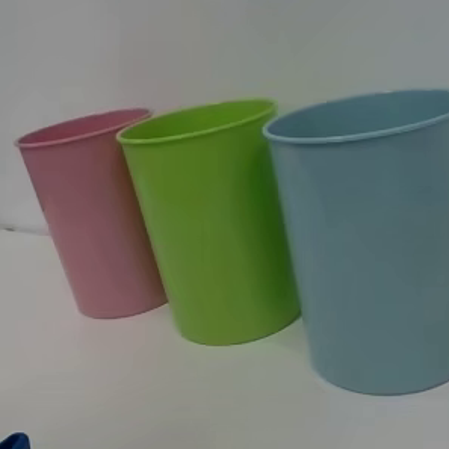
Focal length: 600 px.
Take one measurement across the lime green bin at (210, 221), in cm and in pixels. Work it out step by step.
Real size ~ 26.7 cm
Edge pixels: (196, 108), (221, 345)
Size in pixels = sqrt((221 - 196)**2 + (345 - 108)**2) = 238 px
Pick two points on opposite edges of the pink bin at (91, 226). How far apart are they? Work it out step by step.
Real size ~ 26.5 cm
Edge pixels: (81, 118), (120, 317)
Size in pixels = sqrt((120 - 81)**2 + (317 - 118)**2) = 203 px
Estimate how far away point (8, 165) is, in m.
1.08
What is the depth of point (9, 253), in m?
1.04
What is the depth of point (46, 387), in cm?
60.8
